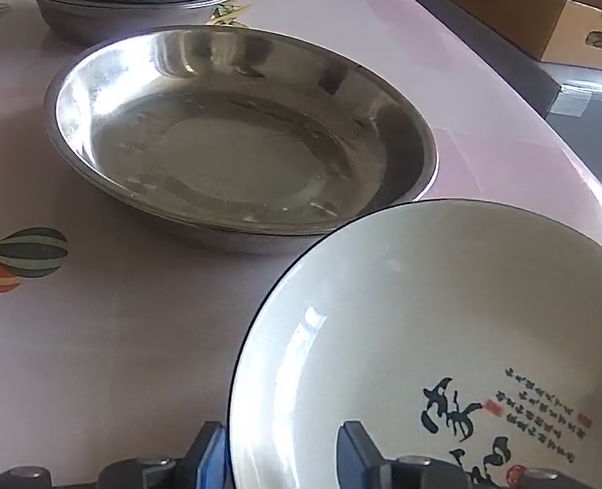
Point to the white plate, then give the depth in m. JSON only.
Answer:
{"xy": [434, 329], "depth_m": 0.203}

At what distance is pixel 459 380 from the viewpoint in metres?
0.20

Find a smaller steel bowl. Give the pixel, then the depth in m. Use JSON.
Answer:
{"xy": [91, 12], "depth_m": 0.330}

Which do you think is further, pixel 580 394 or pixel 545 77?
pixel 545 77

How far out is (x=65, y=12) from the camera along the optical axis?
1.106 ft

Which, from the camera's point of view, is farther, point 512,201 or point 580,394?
point 512,201

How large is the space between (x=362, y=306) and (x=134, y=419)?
0.09m

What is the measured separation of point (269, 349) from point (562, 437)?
0.12 meters

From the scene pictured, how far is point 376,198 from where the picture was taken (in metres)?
0.28

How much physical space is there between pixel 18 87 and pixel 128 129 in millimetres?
95

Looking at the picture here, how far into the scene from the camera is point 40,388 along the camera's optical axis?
0.18m

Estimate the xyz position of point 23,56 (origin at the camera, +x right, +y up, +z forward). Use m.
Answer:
(-0.189, 0.134, 0.352)

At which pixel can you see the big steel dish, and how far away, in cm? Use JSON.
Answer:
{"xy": [240, 136], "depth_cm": 31.9}

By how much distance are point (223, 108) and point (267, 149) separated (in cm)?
4.5

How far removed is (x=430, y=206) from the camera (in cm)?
21.2

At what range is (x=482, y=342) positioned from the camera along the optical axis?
0.20m

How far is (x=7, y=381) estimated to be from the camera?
18.2cm

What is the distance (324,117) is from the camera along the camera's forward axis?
34.2 cm

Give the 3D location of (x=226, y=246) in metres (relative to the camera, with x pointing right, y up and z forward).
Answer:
(-0.031, -0.001, 0.240)

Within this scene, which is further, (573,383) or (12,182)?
(12,182)
